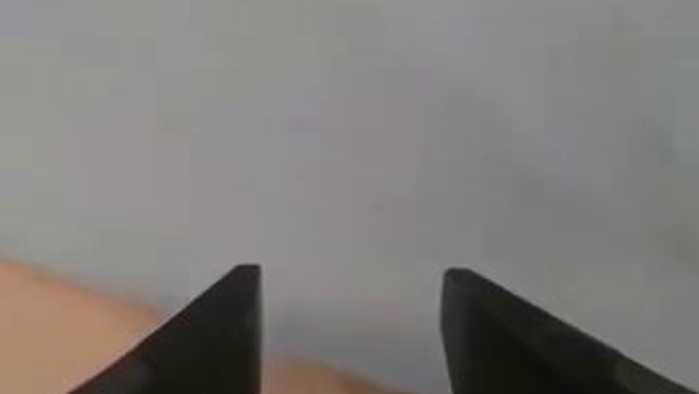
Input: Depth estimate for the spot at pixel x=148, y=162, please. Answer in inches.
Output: About 5.8 inches.
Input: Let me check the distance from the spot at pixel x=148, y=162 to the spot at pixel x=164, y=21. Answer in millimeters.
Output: About 34 millimeters.
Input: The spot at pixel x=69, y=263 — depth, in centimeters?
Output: About 14.7 centimeters.
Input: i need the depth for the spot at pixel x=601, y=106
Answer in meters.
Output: About 0.134 meters.
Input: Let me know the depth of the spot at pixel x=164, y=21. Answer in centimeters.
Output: About 15.4 centimeters.
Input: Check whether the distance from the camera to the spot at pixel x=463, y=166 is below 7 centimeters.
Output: Nope.
